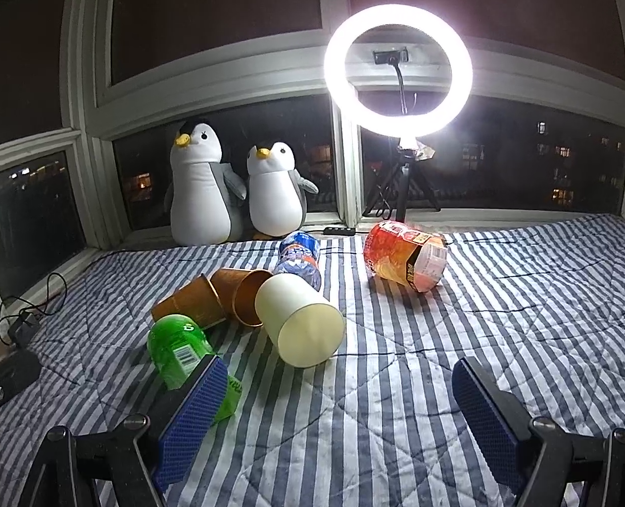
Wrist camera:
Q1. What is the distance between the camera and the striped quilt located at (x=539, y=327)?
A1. Looks like 30 centimeters.

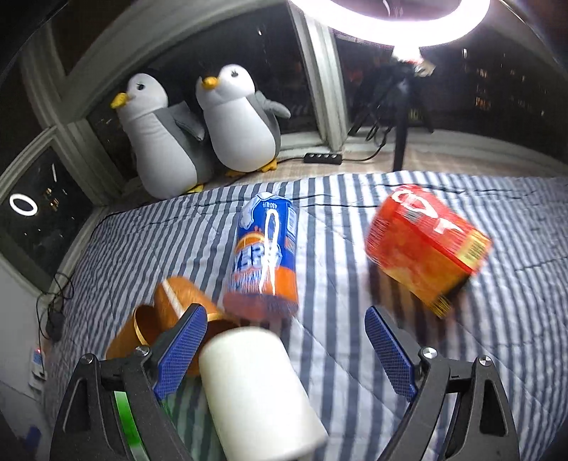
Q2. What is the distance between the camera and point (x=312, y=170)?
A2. Looks like 36 centimeters.

